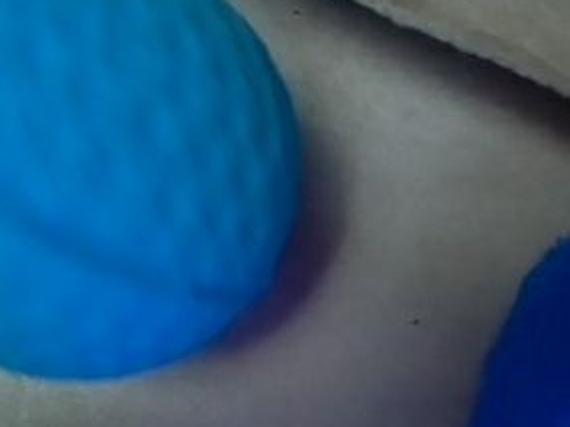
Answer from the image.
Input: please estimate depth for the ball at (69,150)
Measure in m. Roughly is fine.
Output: Roughly 0.06 m.
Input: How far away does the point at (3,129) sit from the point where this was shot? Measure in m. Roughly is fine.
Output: Roughly 0.06 m.
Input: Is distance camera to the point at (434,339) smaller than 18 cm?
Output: Yes.
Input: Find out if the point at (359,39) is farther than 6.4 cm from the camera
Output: Yes.
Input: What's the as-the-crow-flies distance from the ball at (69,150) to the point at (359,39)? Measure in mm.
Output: Roughly 42 mm.
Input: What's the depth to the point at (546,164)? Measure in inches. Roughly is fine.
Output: Roughly 3 in.
